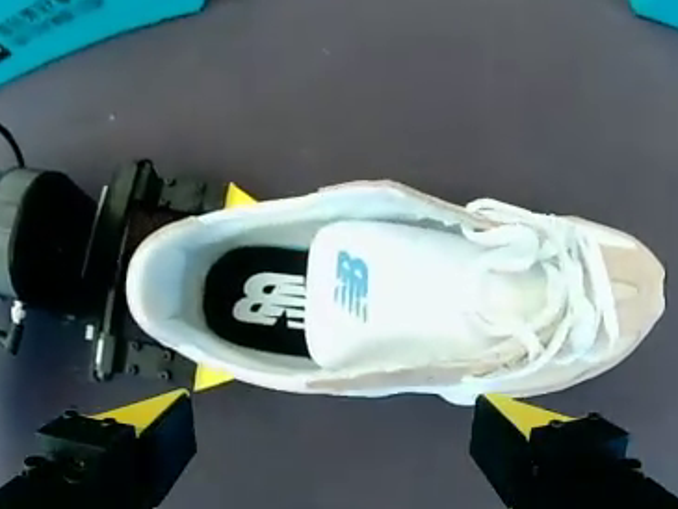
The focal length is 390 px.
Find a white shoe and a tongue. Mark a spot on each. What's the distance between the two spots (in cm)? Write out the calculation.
White shoe: pixel (355, 290), depth ≈ 15.4 cm
Tongue: pixel (396, 290), depth ≈ 15.4 cm
Difference in the image plane ≈ 1.6 cm
Depth difference = 15.4 - 15.4 = 0.0 cm
Distance = sqrt(difference in the image plane^2 + depth difference^2) = sqrt(1.6^2 + 0.0^2) = 1.6 cm
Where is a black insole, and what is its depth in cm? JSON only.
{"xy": [253, 301], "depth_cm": 21.2}
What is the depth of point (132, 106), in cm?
28.6
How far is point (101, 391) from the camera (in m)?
0.27
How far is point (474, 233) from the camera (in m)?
0.15
